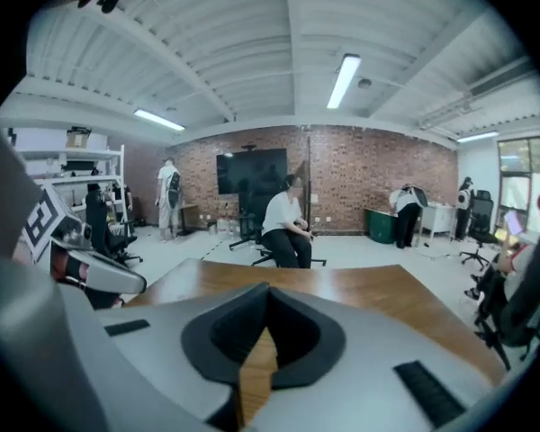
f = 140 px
point (223, 229) distance to camera (meters): 2.82
point (140, 232) distance to camera (meters): 2.98
point (343, 253) distance to camera (meters): 2.09
